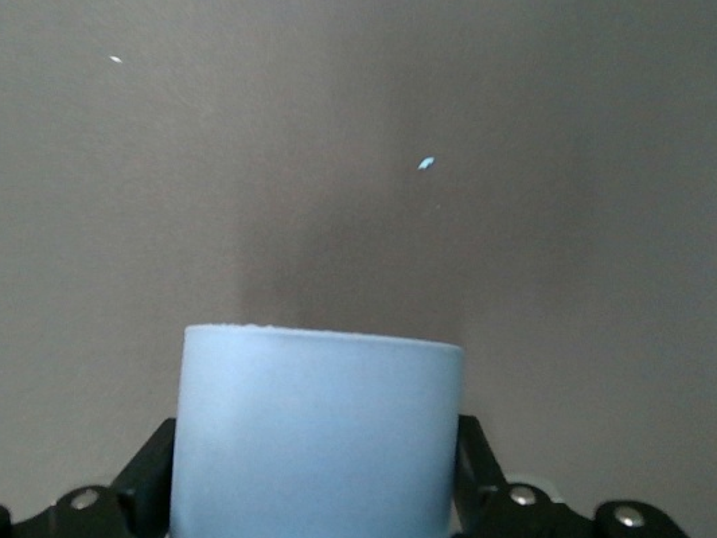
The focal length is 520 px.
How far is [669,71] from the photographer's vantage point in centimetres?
25.4

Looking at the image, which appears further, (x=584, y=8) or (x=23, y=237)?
(x=584, y=8)

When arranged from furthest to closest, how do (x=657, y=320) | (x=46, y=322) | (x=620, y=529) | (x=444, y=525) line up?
(x=657, y=320)
(x=46, y=322)
(x=444, y=525)
(x=620, y=529)

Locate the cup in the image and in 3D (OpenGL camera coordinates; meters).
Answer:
(314,459), at (-0.009, -0.038, -0.103)

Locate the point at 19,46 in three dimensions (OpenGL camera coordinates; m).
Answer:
(-0.156, 0.103, -0.231)

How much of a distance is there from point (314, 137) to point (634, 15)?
6.65 inches

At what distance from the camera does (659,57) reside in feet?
0.83

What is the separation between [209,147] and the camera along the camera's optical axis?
23.5 centimetres

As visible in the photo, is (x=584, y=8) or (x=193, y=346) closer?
(x=193, y=346)

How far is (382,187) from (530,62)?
0.310ft

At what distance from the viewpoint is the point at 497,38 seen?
9.77 inches

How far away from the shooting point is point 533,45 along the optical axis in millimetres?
249

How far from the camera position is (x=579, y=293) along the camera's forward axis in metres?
0.24

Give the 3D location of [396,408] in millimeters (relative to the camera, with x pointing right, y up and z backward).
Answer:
(8, -29, -109)

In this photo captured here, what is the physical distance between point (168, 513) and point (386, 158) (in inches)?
6.63

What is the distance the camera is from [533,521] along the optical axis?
0.337ft

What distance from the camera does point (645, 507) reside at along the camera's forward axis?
0.10 m

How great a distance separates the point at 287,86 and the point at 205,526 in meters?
0.19
